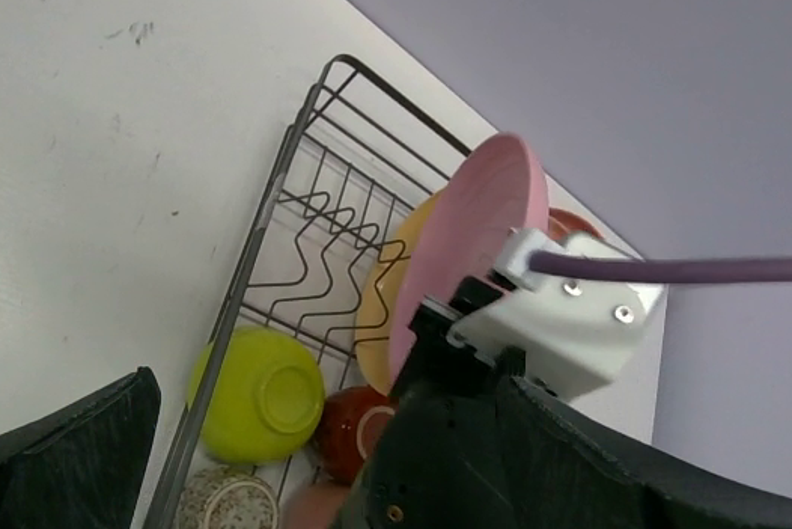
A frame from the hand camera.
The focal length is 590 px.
> Suppose a fan blew on the lime-green bowl located at [258, 392] from the side that faces away from the centre of the picture. Which way would it get pushed, right or left?
right
> Suppose the small grey-beige cup located at [231, 516] and the red-brown mug located at [354, 425] trade spots. Would the small grey-beige cup located at [231, 516] then be the one farther left in the image?
no
> The small grey-beige cup located at [231, 516] gets reached by a sideways scan starting at the image centre if the scan goes which way, right or left?
left
> If the lime-green bowl located at [258, 392] were pushed directly toward the centre of the photo, which way would it move in the image, left or right?
right
